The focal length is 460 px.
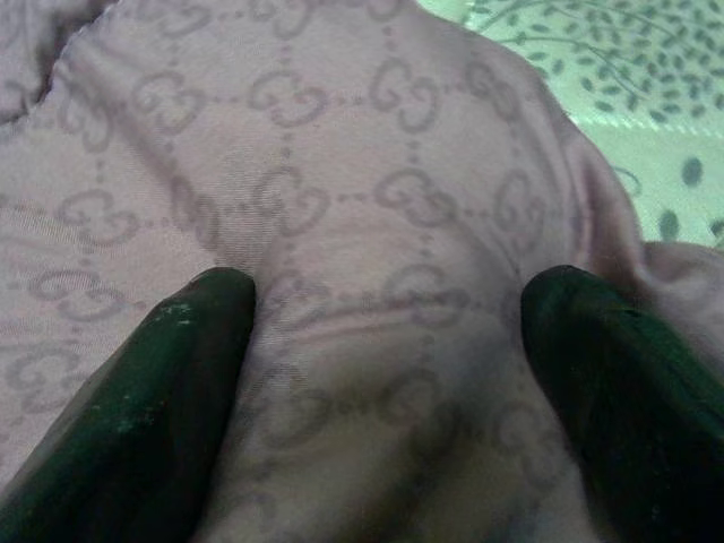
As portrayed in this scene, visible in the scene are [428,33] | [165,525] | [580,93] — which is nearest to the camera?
[165,525]

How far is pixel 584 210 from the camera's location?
0.346ft

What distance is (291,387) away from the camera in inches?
2.87

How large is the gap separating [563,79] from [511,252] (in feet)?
0.255

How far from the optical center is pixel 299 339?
0.077 meters

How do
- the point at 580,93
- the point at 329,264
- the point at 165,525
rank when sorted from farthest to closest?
the point at 580,93 > the point at 329,264 > the point at 165,525

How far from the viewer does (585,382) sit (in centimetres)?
7.4

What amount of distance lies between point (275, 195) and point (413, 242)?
0.103 feet

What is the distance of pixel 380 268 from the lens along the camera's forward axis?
3.16 inches

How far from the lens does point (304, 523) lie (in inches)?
2.46

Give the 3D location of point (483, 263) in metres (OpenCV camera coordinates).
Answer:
(0.022, -0.002, 0.086)

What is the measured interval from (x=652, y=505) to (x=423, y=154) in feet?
0.224

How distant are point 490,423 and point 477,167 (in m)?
0.050

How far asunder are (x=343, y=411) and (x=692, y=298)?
0.068 metres

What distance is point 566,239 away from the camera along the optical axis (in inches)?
3.99

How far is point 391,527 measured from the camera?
2.63 inches

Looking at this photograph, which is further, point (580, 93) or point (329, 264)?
point (580, 93)

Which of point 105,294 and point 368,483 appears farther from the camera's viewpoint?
point 105,294

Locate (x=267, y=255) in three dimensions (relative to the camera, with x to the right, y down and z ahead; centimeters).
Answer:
(-2.0, -0.3, 9.3)

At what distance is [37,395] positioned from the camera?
9.2 cm

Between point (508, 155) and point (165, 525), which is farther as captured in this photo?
point (508, 155)

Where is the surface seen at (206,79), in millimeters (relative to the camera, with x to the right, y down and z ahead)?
(-36, -44, 105)
